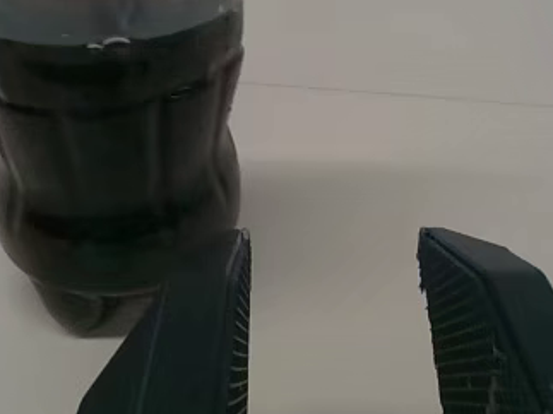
(1) So how far away from us is the spot at (430, 247) in this picture? Tell me briefly.
Solution: Roughly 9.2 cm.
(2) Quick one: the spot at (196, 206) or the spot at (247, 264), which is farther out from the camera? Answer in a sentence.
Solution: The spot at (196, 206) is the farther one.
(3) Find the dark drink and give the pixel.
Solution: (96, 100)
